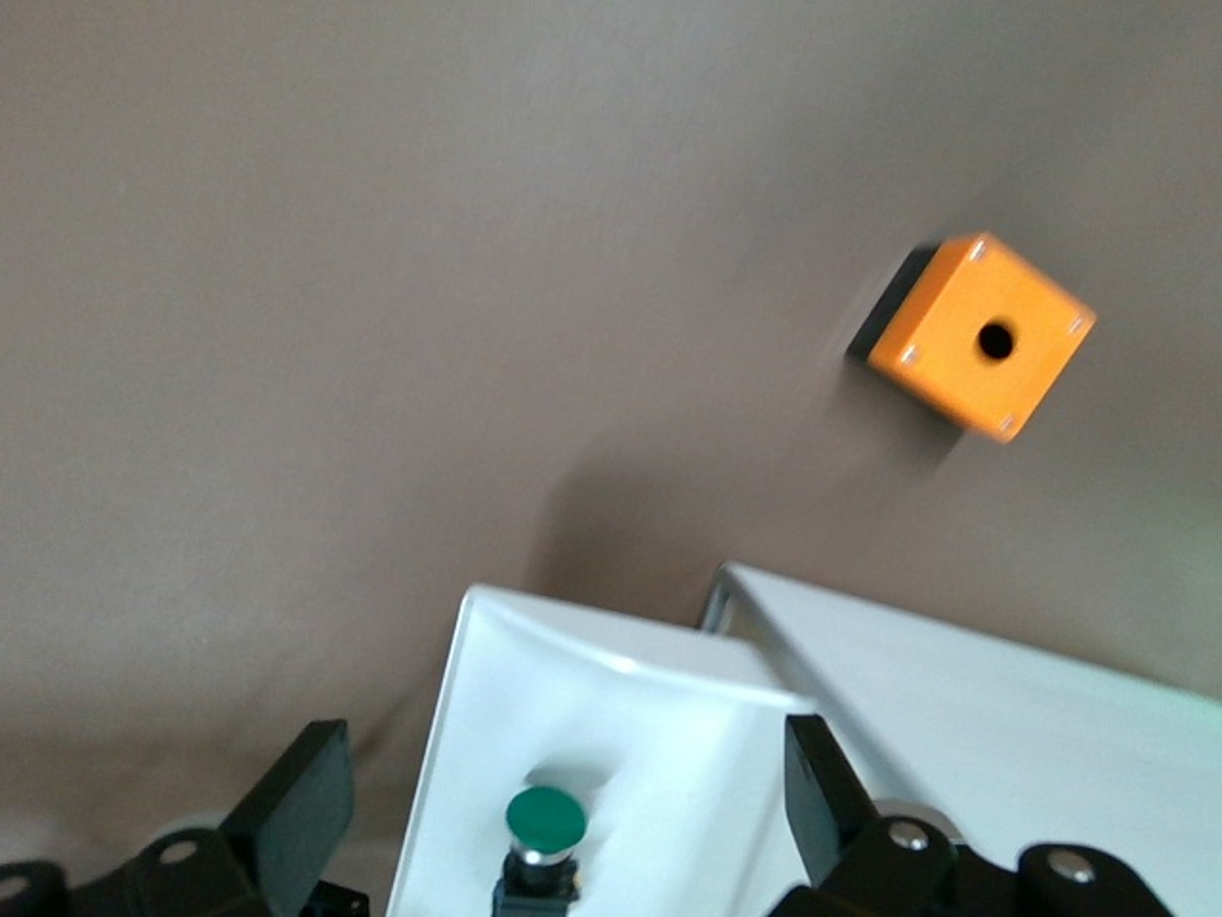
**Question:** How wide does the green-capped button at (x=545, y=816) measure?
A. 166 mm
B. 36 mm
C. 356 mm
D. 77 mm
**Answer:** B

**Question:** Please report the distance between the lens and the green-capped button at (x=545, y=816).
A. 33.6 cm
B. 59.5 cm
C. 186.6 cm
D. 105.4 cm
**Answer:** A

